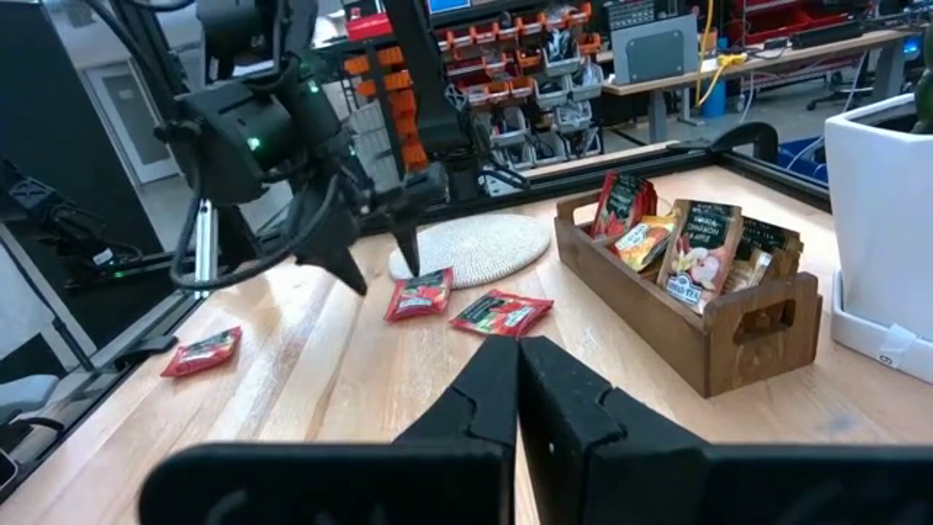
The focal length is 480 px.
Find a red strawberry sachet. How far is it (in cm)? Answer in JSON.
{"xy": [423, 292], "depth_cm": 49.3}
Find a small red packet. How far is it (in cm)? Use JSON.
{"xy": [198, 356], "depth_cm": 45.1}
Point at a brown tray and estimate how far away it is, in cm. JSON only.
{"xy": [744, 343], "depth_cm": 28.6}
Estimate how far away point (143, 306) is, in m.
2.67
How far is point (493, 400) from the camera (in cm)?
7.1
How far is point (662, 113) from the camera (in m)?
2.25
